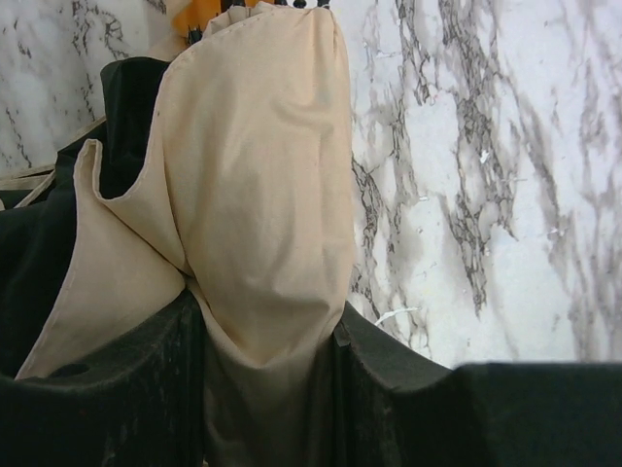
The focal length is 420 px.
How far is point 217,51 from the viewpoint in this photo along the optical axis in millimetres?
104

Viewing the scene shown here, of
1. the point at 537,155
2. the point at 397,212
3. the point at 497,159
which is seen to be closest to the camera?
the point at 397,212

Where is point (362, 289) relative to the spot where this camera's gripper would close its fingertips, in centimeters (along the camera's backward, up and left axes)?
(-5.2, -0.7, -4.0)

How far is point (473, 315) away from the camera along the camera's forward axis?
0.245 metres

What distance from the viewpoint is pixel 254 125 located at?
104 millimetres

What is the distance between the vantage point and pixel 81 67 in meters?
0.135

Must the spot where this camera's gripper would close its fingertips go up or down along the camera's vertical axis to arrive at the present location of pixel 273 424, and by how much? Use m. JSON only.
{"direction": "down", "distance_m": 0.027}

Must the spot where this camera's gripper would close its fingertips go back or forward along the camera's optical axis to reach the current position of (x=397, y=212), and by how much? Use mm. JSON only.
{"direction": "forward", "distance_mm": 65}

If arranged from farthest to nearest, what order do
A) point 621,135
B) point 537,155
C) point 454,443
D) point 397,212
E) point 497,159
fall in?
point 621,135 > point 537,155 > point 497,159 > point 397,212 > point 454,443

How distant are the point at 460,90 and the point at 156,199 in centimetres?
19.9

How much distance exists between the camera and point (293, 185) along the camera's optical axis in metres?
0.105

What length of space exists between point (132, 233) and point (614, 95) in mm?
392

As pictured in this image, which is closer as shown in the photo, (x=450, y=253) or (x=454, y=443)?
(x=454, y=443)

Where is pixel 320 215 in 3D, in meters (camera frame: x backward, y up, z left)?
(-0.107, 0.005, -0.002)

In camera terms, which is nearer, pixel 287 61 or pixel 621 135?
pixel 287 61

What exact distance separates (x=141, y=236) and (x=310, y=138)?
0.050 meters

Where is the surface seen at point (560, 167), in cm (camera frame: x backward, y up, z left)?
(-30.0, 4.5, -17.0)

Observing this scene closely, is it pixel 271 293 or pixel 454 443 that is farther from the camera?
pixel 271 293

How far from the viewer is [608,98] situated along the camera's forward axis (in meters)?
0.343

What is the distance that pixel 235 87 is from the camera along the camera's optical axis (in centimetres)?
10.3

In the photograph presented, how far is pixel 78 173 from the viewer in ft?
0.328

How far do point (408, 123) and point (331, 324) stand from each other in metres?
0.148

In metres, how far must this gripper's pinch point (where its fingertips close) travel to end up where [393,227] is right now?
0.087

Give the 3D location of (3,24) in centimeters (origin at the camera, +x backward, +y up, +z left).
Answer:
(-12.3, 6.4, 9.5)

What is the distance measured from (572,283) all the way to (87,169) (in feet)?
1.048

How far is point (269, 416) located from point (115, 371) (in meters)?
0.046

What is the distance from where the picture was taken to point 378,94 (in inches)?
8.18
